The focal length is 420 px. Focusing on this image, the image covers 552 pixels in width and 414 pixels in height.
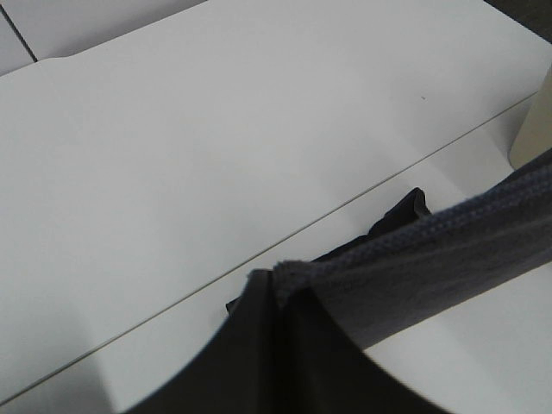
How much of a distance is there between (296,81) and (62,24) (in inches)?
17.54

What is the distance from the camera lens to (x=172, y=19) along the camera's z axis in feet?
2.940

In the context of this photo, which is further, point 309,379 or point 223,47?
point 223,47

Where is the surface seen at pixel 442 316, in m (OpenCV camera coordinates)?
(0.207, 0.157, 0.527)

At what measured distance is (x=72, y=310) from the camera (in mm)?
567

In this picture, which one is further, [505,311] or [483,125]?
[483,125]

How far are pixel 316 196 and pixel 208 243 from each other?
17.4cm

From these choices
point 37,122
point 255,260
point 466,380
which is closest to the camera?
point 466,380

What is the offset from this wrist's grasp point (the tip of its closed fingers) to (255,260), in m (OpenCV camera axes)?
(-0.026, 0.068, 0.466)

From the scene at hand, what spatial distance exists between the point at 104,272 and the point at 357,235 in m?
0.354

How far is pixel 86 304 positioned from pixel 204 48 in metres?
0.514

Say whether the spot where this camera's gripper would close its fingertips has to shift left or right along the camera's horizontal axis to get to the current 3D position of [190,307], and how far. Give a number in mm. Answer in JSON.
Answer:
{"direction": "left", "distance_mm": 110}

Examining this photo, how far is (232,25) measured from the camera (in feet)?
2.852

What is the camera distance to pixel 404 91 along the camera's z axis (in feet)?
2.406

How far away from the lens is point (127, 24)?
34.12 inches

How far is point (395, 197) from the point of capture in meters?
0.623

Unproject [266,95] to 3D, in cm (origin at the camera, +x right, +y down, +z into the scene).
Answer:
(-1.3, -16.5, 75.5)

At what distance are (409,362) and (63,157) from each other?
23.70 inches

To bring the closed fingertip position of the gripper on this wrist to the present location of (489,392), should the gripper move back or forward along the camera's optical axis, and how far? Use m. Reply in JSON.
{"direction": "forward", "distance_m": 0.357}

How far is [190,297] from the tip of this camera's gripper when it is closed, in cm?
47.4

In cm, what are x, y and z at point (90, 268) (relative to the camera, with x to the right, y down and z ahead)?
(-25.6, 11.2, 59.7)

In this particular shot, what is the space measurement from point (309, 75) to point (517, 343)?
1.710 feet

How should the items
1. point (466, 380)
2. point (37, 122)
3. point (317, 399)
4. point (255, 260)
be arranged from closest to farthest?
point (317, 399) < point (466, 380) < point (255, 260) < point (37, 122)

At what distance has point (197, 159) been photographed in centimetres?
68.7

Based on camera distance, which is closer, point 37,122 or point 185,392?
point 185,392

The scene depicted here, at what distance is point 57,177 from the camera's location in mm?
686

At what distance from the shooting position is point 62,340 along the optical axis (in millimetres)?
547
